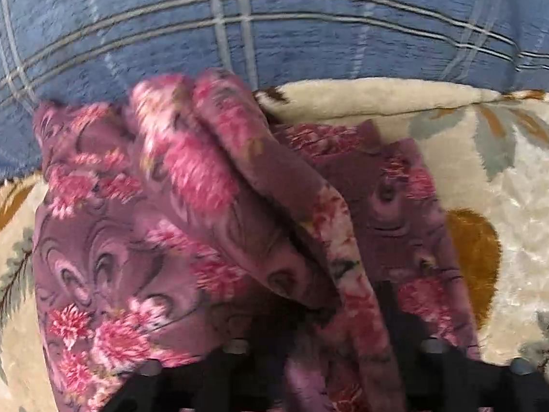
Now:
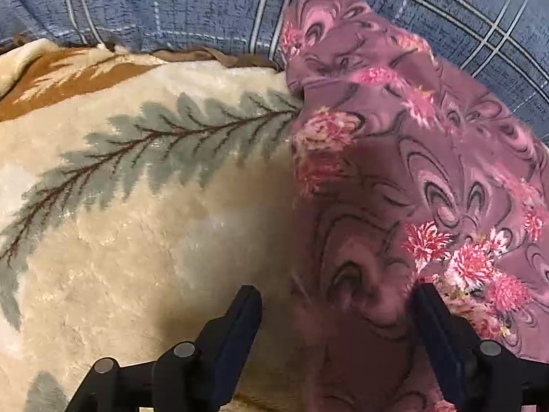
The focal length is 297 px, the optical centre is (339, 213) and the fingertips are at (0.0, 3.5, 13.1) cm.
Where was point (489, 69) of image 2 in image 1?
[261, 41]
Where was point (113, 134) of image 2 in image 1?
[15, 257]
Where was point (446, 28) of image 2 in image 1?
[167, 41]
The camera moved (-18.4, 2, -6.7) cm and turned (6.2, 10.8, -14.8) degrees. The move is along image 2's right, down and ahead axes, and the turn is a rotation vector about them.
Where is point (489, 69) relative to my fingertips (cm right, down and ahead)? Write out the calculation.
In image 1: (261, 41)
Lens distortion: too large to triangulate
Depth ≈ 21.3 cm
Right of the camera ≈ 13.1 cm
Down from the camera ≈ -12.6 cm
Offset = (right, down, depth) − fingertips = (13.1, -12.6, 21.3) − (0.0, 3.5, 13.1) = (13.1, -16.1, 8.2) cm
Between the fingers? no
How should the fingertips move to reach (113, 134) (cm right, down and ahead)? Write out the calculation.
In image 1: (15, 257)
Lens distortion: too large to triangulate
Depth ≈ 11.9 cm
Right of the camera ≈ -12.0 cm
Down from the camera ≈ -4.2 cm
Offset = (right, down, depth) − fingertips = (-12.0, -4.2, 11.9) − (0.0, 3.5, 13.1) = (-12.0, -7.7, -1.2) cm
Between the fingers? no
